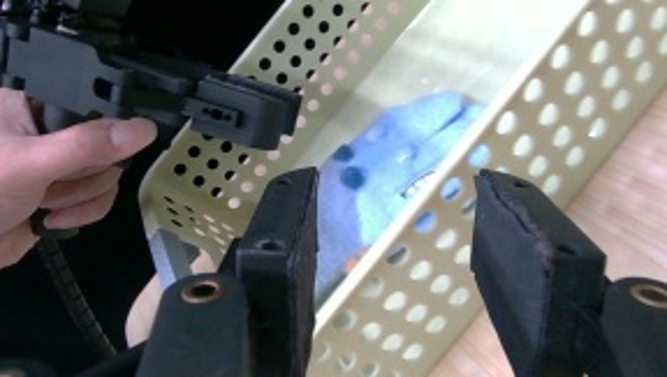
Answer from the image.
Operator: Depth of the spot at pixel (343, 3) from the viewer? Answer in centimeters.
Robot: 33.8 centimeters.
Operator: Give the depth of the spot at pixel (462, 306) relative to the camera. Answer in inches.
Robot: 8.4 inches.
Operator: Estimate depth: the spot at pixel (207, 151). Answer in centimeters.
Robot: 33.9 centimeters.
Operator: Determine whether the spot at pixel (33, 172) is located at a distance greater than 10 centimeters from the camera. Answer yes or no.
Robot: Yes.
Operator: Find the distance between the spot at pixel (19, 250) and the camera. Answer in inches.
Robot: 10.4 inches.
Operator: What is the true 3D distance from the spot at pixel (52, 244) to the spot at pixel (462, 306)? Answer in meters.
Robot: 0.228 meters.
